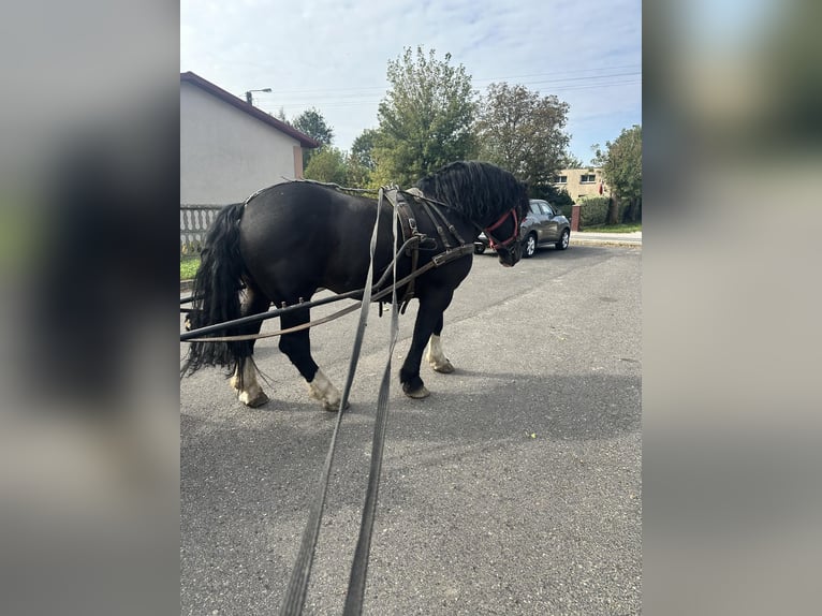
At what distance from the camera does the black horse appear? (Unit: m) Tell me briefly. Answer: Relative to the camera, the black horse sits at a depth of 3.42 m.
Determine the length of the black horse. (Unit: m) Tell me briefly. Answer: At full length, the black horse measures close to 2.37 m.
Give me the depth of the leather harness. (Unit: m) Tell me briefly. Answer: The camera is separated from the leather harness by 3.38 m.
